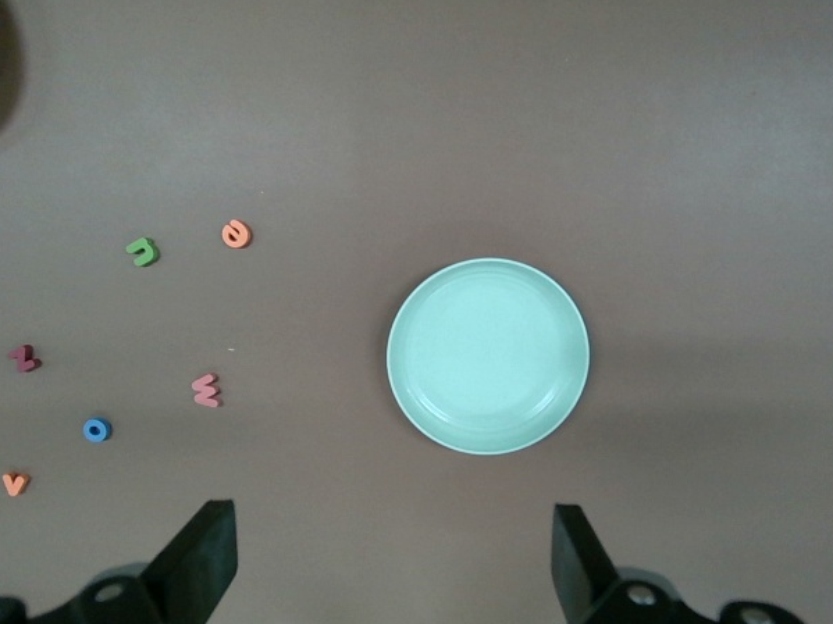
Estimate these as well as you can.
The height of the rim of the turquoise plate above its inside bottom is 2.0 centimeters.
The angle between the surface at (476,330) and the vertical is 89 degrees.
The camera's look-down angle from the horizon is 80 degrees.
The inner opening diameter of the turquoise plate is 18.7 centimeters.
